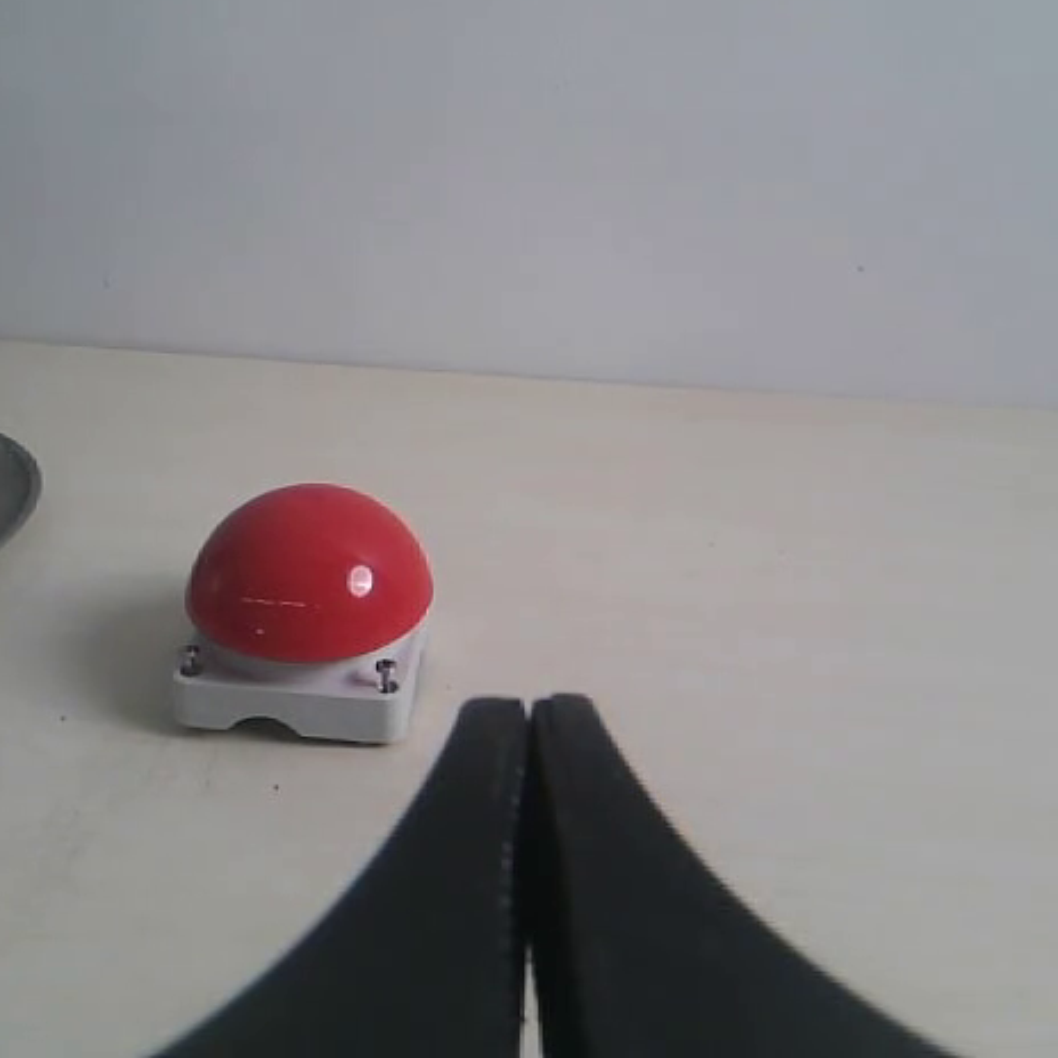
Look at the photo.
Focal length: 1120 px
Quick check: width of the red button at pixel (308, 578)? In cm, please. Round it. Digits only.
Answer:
9
